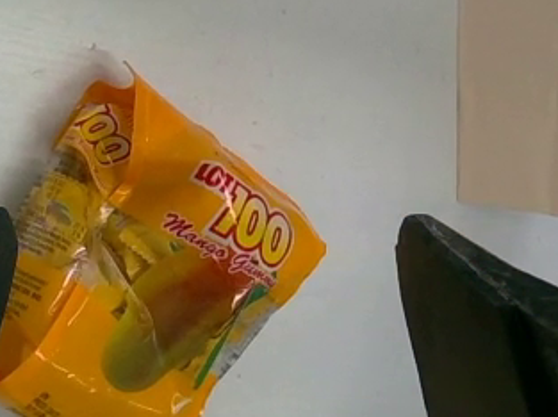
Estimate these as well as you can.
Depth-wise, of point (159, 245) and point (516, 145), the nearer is point (159, 245).
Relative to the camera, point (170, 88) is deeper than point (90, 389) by 8.2cm.
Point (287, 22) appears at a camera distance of 41.8cm.
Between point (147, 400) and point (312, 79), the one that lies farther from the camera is point (312, 79).
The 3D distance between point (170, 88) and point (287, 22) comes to 9.6cm.
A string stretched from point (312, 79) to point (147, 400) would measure 22.8cm.
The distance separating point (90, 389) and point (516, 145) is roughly 38.6cm.
